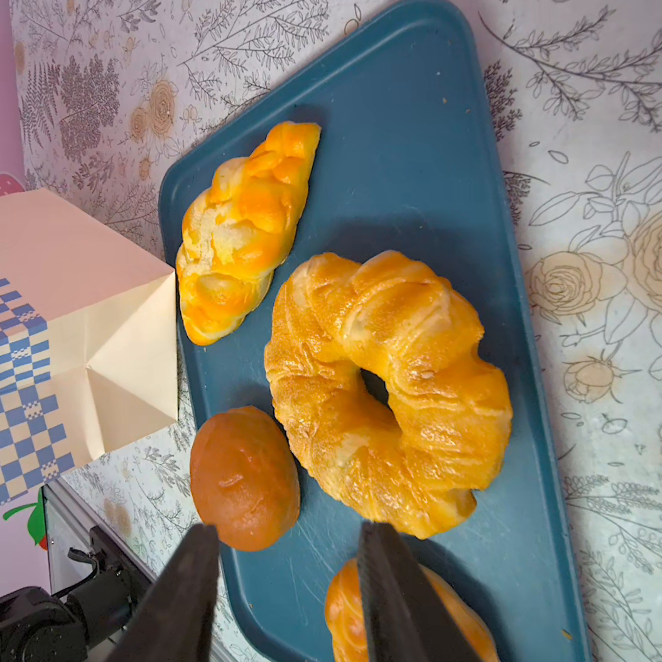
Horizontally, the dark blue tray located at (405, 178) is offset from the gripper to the right.
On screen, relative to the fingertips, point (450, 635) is lower.
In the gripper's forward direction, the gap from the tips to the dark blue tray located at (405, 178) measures 6.8 inches.
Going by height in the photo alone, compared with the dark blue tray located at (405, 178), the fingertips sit lower.
